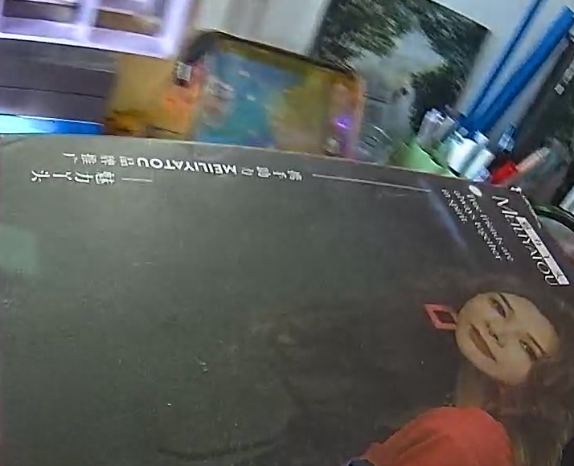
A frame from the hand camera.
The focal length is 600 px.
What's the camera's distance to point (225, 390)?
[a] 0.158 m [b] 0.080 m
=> a
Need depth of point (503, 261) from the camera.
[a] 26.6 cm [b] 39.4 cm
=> a
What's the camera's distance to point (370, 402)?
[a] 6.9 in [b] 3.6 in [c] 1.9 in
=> a
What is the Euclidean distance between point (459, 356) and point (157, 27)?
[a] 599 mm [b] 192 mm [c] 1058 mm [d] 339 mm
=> d
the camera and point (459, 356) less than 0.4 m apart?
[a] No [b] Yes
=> b
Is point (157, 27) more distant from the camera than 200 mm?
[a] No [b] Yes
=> b
